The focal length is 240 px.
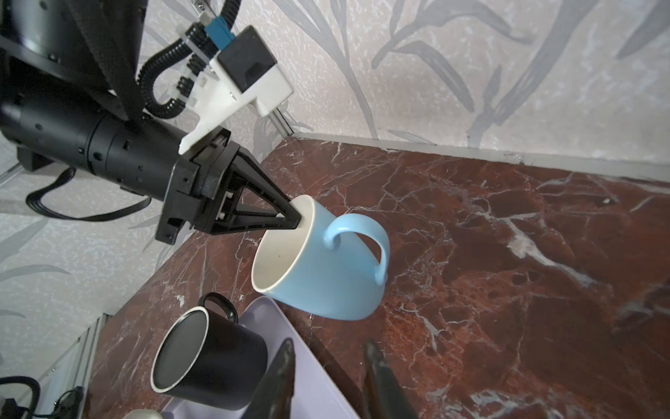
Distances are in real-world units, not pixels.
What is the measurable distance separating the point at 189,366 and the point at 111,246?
61.0 cm

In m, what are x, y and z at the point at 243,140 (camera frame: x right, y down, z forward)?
(-0.293, -0.205, 0.756)

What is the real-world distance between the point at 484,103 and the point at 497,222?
0.505 feet

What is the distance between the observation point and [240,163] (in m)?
0.189

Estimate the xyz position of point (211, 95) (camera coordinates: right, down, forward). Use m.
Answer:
(-0.090, -0.077, 0.171)

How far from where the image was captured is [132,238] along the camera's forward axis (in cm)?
64.6

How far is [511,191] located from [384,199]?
6.23 inches

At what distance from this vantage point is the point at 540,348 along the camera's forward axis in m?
0.196

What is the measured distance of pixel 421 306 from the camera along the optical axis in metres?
0.259

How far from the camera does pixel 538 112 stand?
29.1 centimetres

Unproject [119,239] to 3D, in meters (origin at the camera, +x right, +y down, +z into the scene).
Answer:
(-0.584, 0.075, 0.629)

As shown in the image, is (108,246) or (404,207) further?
(108,246)

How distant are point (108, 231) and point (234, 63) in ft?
2.341

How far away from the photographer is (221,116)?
6.45 inches

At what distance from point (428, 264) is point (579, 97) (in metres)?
0.222

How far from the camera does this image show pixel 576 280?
21.1 centimetres

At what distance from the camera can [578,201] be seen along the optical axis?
0.248m

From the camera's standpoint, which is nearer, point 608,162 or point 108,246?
point 608,162

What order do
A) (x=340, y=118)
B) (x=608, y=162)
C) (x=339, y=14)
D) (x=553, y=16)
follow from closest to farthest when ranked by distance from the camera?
(x=553, y=16) → (x=608, y=162) → (x=339, y=14) → (x=340, y=118)

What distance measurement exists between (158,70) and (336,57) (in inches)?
13.78

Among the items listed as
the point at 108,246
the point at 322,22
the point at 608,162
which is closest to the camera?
the point at 608,162

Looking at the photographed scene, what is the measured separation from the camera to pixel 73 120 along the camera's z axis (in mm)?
151
